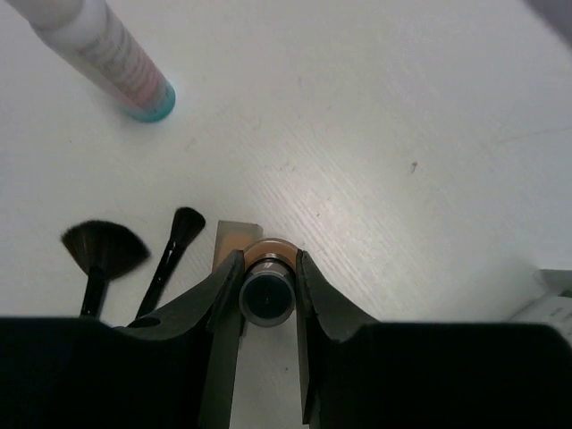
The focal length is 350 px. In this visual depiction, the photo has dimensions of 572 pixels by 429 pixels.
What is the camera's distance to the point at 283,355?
284 millimetres

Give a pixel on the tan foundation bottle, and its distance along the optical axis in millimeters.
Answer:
(267, 295), 122 millimeters

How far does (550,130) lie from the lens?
0.963ft

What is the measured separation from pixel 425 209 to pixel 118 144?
276 mm

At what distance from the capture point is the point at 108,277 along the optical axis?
291 mm

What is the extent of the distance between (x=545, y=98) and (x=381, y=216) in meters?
0.175

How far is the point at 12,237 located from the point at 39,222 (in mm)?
28

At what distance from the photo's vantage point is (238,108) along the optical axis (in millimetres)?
311

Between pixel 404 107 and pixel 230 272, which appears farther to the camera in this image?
pixel 404 107

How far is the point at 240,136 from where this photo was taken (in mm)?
308

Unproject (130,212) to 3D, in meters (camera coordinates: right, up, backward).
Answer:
(-0.136, 0.007, -0.306)

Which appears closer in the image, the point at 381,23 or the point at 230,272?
the point at 230,272

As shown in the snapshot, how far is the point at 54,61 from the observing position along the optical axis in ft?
1.075

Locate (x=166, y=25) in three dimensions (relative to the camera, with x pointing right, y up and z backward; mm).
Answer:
(-113, 183, -325)

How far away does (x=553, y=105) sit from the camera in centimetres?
29.6

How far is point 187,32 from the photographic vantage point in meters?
0.323

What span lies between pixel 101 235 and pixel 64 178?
0.235 ft

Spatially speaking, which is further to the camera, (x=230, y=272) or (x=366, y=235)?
(x=366, y=235)
